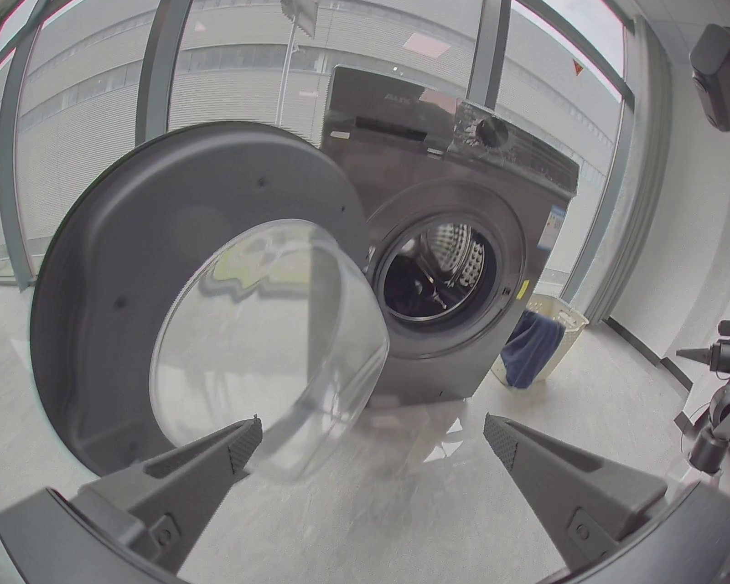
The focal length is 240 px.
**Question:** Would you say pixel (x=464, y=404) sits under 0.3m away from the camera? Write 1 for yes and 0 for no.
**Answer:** 0

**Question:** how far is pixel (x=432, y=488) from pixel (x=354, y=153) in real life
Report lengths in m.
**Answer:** 0.796m

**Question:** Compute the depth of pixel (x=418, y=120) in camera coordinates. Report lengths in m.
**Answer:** 0.333m

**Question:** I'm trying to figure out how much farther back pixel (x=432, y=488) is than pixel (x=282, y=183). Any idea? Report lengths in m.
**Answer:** 0.315m

